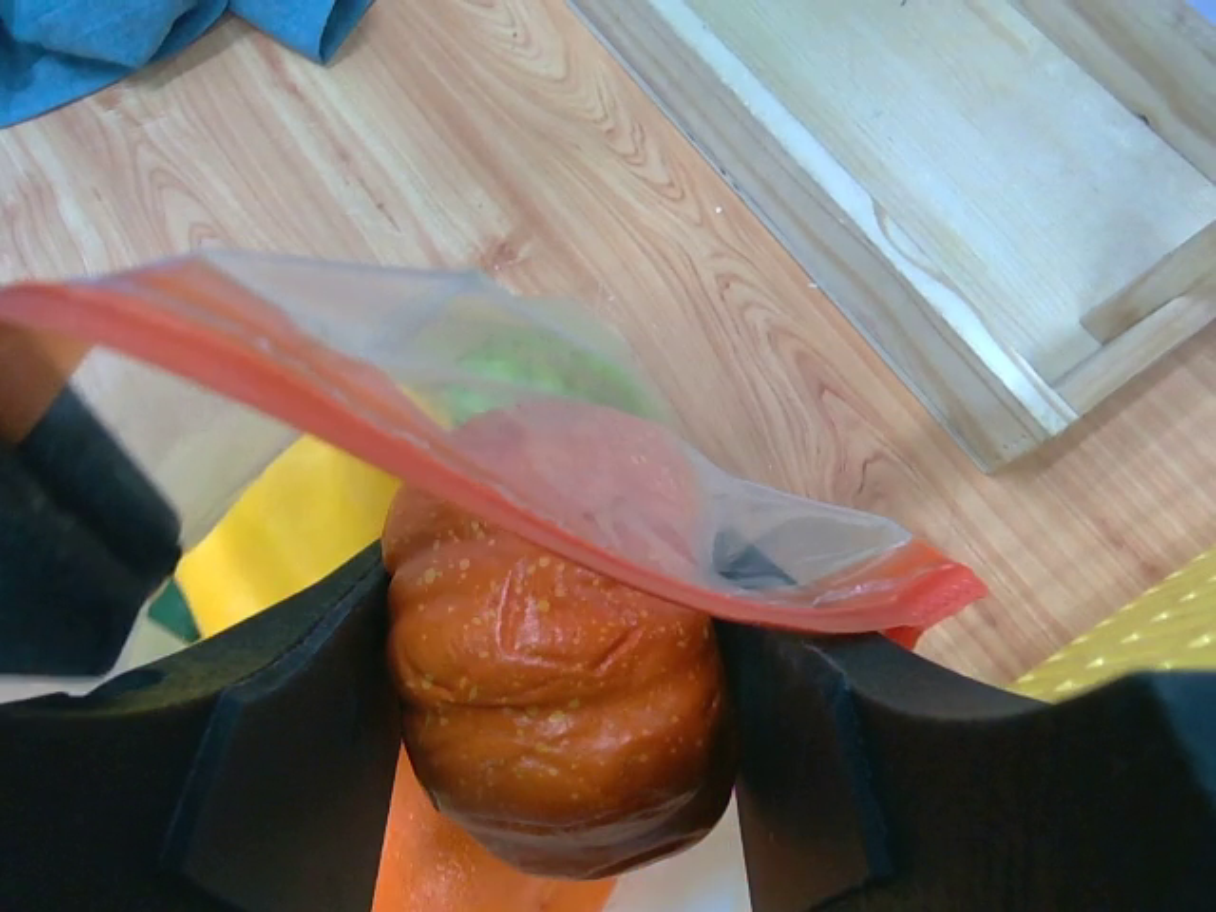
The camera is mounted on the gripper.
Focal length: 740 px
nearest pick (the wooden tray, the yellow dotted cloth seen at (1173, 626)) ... yellow dotted cloth
